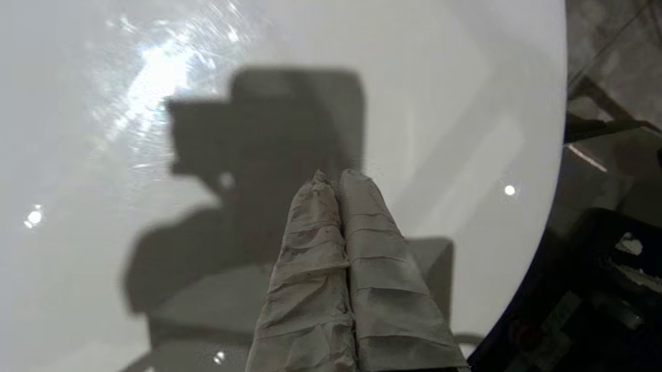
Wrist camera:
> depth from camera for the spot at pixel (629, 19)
I'd say 66.6cm.
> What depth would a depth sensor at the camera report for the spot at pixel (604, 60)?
About 66.5cm from the camera.
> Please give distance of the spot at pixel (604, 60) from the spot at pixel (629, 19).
About 6.0cm.
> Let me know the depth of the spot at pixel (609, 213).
It's about 43.5cm away.
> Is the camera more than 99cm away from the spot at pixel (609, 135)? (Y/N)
N
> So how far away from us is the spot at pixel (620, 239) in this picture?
Roughly 43.7cm.
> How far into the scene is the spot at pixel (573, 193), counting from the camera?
About 43.4cm.
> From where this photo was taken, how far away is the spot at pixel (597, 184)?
Roughly 43.3cm.
